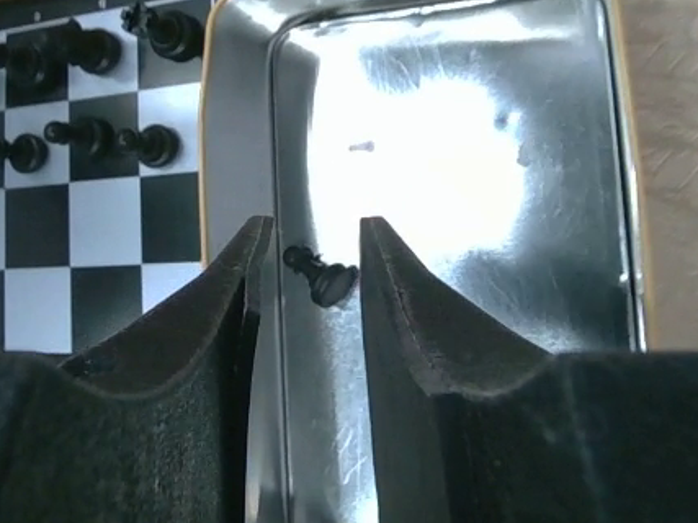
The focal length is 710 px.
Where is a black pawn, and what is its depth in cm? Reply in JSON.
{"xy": [154, 144], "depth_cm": 24.7}
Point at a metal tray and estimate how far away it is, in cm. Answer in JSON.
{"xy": [414, 105], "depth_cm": 23.7}
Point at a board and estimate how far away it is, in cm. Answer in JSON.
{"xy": [0, 259], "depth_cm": 27.6}
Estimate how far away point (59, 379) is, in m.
0.039
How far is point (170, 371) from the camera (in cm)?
6.9
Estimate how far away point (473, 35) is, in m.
0.232
